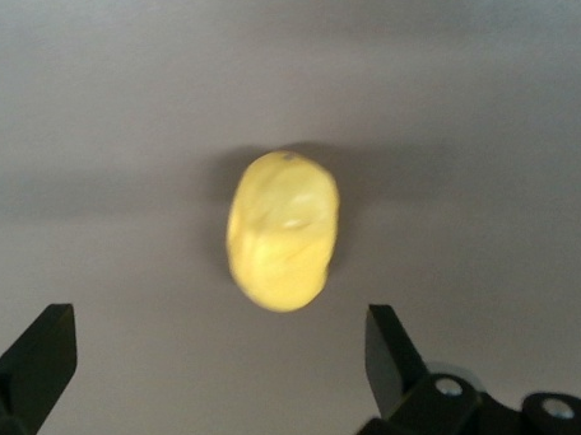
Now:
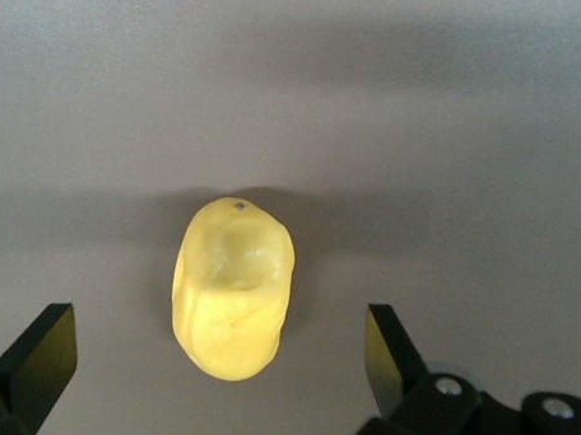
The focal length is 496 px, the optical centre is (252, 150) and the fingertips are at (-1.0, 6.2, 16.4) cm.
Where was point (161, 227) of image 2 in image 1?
[214, 181]
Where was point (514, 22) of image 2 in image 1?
out of view
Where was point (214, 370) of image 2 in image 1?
[270, 303]
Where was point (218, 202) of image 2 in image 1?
[268, 156]
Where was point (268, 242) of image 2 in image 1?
[314, 187]
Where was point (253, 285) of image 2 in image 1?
[303, 225]
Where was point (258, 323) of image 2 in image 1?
[309, 258]
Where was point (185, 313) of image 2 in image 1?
[244, 253]
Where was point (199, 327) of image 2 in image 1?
[257, 264]
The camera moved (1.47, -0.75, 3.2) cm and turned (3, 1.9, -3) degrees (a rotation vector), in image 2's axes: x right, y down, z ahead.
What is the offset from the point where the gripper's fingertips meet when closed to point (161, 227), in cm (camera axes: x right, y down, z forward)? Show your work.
Same point in image 1: (214, 181)
Lens distortion: small
With the camera's turn undone = (214, 181) rotated by (-3, -1.9, 3) degrees = (195, 205)
Shift in x = 195 - 161 = 34 px
Pixels from centre = 195 - 252 = -57 px
Depth = (focal length · move right - pixels from centre · move ahead) / shift = (496 · 1.47 - (-57) · 3.2) / 34 = (729.12 - (-182.4)) / 34 = 911.52 / 34 = 26.8 cm
Right of the camera = (x - centre x) · depth / focal length = (161 - 252) · 26.8 / 496 = -4.9 cm
Down from the camera = (y - centre y) · depth / focal length = (227 - 150) · 26.8 / 496 = 4.2 cm
From the fingertips = (right, down, depth) - fingertips = (-4.9, 4.2, 26.8) - (-1.0, 6.2, 16.4) = (-3.9, -2.0, 10.4) cm
Between the fingers? no
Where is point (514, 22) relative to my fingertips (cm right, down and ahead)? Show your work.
Same point in image 1: out of view, so can't triangulate
Depth ≈ 22.7 cm
Right of the camera = (x - centre x) · depth / focal length = (514 - 252) · 22.7 / 496 = 12.0 cm
Down from the camera = (y - centre y) · depth / focal length = (22 - 150) · 22.7 / 496 = -5.9 cm
From the fingertips = (right, down, depth) - fingertips = (12.0, -5.9, 22.7) - (-1.0, 6.2, 16.4) = (13.0, -12.1, 6.3) cm
Between the fingers? no
